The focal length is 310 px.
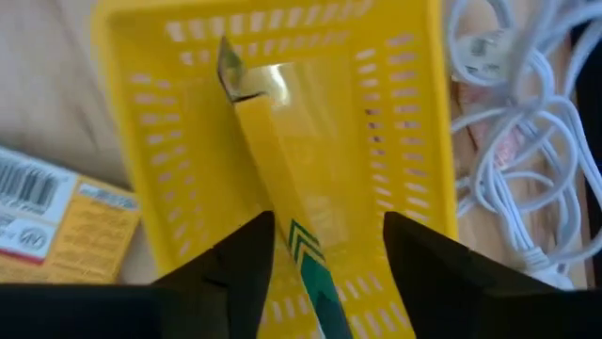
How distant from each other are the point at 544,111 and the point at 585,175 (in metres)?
0.068

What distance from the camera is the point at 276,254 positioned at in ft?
0.541

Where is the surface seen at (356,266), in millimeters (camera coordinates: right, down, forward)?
(31, 53, 171)

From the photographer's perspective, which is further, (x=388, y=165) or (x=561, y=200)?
(x=561, y=200)

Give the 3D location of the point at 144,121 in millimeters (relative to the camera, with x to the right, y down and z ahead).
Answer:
(-52, -16, 100)

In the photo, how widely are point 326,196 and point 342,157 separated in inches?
0.89

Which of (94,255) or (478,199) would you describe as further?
(478,199)

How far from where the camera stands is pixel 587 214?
0.204 metres

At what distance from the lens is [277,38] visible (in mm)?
127

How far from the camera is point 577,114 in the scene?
0.172m

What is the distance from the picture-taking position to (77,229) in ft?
0.438

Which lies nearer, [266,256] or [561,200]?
[266,256]

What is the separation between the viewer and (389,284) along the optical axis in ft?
0.524

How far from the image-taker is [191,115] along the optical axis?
140 mm

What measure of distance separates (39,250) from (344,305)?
0.141 m

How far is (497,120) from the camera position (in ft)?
0.523

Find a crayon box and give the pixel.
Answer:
(273, 179)

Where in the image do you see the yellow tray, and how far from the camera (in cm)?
(395, 141), 14.1 cm

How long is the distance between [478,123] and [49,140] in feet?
0.700
